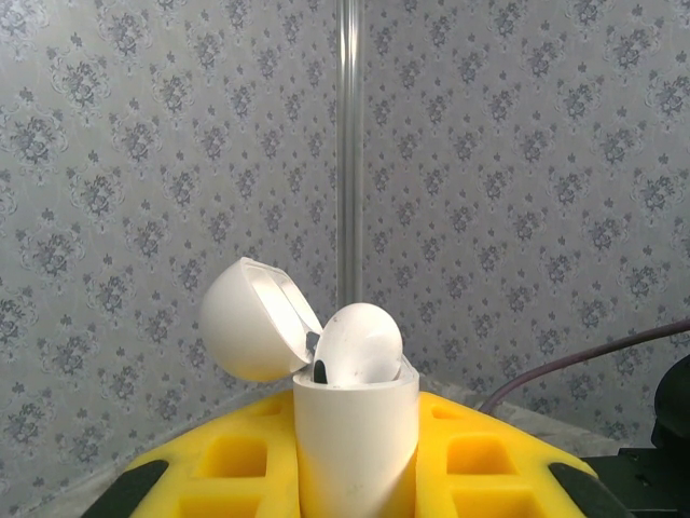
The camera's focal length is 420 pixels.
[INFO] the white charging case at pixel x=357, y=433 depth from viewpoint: 6.3 cm
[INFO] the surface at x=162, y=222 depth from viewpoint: 58.9 cm
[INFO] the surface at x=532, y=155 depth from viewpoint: 69.4 cm
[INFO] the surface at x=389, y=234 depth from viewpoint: 89.1 cm
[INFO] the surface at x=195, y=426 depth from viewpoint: 66.1 cm
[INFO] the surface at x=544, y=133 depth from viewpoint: 67.7 cm
